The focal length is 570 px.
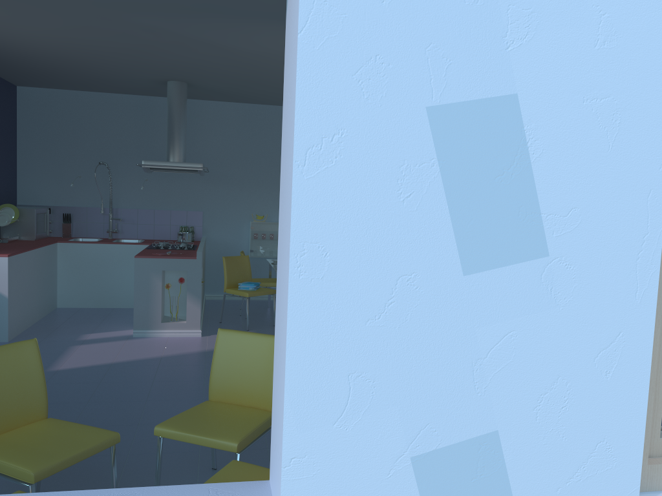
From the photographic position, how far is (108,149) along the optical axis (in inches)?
273

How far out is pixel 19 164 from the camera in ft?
22.2

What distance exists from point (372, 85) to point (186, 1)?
115 inches

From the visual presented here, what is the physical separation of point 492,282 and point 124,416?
2.91 meters

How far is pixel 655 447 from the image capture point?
130 cm

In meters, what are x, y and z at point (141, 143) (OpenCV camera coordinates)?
(-2.32, -1.28, 7.00)

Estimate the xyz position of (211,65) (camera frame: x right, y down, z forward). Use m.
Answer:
(-1.09, -1.65, 5.19)

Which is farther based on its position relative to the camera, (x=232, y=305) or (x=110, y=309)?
(x=232, y=305)

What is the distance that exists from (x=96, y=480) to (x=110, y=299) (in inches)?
164

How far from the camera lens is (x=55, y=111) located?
6.79 metres

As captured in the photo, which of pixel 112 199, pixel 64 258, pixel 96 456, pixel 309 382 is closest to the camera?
pixel 309 382

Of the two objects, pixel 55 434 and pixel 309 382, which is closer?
pixel 309 382

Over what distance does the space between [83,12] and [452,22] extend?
11.6 ft

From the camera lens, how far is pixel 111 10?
3.74 meters

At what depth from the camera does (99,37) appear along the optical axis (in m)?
4.41

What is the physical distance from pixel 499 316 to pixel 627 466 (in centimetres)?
45

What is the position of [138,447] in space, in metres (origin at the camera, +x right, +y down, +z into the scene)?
(-1.00, 1.04, 2.99)

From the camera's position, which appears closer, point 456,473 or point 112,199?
point 456,473

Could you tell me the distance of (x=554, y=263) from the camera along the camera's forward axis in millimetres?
1119

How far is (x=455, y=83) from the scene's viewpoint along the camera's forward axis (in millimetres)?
1047

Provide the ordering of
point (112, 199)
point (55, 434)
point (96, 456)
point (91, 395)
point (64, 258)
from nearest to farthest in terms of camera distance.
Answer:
point (55, 434) → point (96, 456) → point (91, 395) → point (64, 258) → point (112, 199)

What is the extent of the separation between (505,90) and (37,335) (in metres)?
5.19

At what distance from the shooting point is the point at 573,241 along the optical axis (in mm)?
1123
